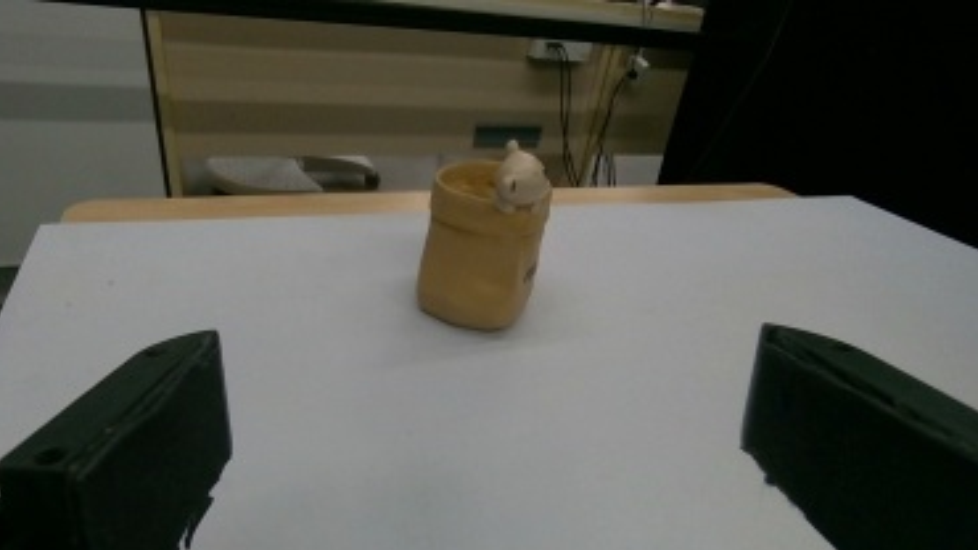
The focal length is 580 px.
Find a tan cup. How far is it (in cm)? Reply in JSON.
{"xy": [477, 271], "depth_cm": 31.8}
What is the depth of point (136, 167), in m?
1.318
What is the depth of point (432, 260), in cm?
32.7
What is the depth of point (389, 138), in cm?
151.9
